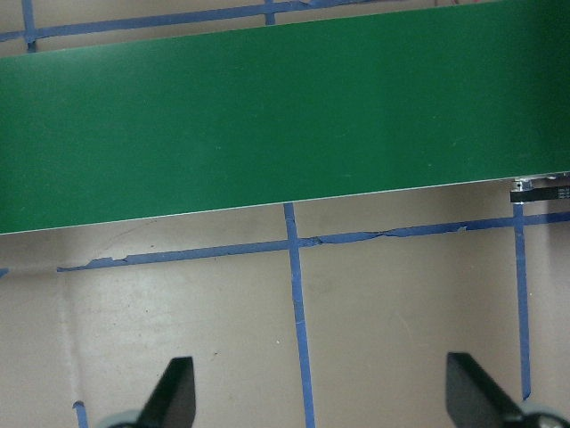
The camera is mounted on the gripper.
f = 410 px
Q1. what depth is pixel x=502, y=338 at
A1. 0.450 m

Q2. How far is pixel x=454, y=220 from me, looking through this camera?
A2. 0.436 m

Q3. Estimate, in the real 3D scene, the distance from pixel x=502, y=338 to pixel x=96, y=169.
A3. 0.445 m

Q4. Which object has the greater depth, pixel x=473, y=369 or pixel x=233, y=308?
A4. pixel x=233, y=308

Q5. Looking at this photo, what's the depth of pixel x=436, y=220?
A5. 0.436 m

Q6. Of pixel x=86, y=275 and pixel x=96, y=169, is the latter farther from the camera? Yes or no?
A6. no

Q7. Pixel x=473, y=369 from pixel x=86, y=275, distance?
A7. 0.412 m

